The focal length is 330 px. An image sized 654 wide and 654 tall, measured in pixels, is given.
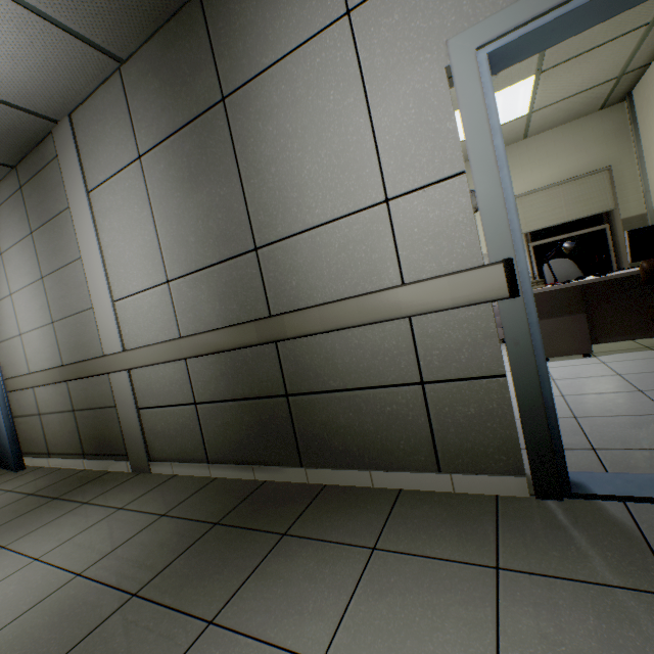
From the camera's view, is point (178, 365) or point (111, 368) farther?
point (111, 368)

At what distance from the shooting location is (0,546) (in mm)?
2229

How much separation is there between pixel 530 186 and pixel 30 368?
775 cm

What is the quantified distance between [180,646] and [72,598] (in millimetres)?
793

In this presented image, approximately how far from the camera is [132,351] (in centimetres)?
286

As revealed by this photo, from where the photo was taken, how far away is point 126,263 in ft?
9.27

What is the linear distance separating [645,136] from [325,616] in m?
6.62

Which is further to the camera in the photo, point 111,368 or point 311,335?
point 111,368

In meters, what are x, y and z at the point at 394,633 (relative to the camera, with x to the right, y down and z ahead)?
(0.22, 1.01, 1.08)

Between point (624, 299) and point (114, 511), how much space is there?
5142 millimetres

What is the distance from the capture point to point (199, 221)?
2379 mm

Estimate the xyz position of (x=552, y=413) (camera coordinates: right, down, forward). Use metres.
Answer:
(1.04, 0.40, 1.52)

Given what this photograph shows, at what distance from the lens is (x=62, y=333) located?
3.45 meters

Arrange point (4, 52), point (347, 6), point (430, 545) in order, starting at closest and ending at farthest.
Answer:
1. point (430, 545)
2. point (347, 6)
3. point (4, 52)

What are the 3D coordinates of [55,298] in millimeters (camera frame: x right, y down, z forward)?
(-2842, -294, 3426)

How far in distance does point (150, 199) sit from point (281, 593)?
2723 millimetres

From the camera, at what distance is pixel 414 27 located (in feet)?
5.21

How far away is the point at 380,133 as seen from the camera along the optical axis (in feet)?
5.65

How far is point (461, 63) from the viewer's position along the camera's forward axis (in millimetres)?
1490

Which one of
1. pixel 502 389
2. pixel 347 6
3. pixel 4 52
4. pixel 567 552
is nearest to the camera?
pixel 567 552

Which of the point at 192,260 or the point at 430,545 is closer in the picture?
the point at 430,545

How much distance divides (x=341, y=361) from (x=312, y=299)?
0.42m

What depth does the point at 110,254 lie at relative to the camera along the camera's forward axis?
291 centimetres
